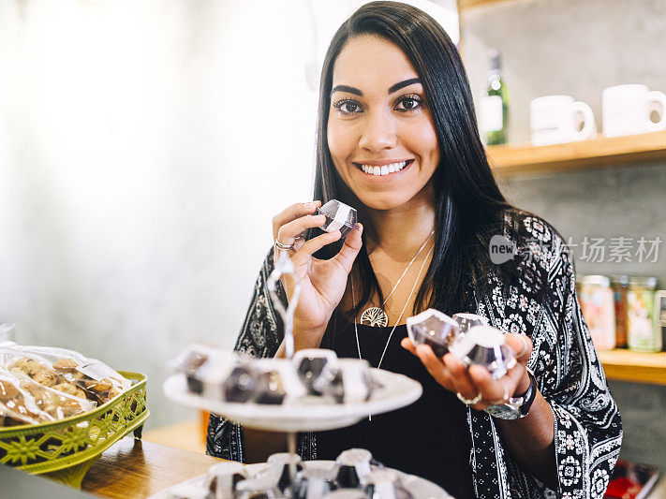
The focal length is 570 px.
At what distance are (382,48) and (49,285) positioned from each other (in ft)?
8.29

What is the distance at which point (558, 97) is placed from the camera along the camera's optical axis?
5.61ft

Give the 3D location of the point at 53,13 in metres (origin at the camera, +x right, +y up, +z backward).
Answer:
(-1.42, 1.20, -2.85)

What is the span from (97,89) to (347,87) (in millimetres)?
2239

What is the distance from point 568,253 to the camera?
1.19 meters

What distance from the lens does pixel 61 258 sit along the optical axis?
9.70 feet

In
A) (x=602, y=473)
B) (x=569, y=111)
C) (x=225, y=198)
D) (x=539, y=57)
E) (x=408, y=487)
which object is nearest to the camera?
(x=408, y=487)

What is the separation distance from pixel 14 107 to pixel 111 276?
997 millimetres

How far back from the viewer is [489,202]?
46.6 inches

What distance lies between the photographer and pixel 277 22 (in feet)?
8.38

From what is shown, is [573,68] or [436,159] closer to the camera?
[436,159]

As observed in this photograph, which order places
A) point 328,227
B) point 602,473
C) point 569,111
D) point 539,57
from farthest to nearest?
point 539,57 → point 569,111 → point 602,473 → point 328,227

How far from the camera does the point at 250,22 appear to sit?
2.62m

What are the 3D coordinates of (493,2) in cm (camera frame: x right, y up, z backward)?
(58, 89, -205)

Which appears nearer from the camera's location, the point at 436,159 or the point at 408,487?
the point at 408,487

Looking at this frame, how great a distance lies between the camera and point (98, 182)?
2891mm

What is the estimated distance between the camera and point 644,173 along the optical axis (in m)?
1.84

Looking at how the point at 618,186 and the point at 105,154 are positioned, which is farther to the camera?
the point at 105,154

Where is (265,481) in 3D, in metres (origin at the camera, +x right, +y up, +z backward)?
(-0.06, -0.22, -0.54)

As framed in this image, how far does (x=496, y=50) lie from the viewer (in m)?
2.13

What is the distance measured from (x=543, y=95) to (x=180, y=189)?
5.55 feet

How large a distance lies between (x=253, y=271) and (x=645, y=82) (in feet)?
5.53

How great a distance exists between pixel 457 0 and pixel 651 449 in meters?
1.69
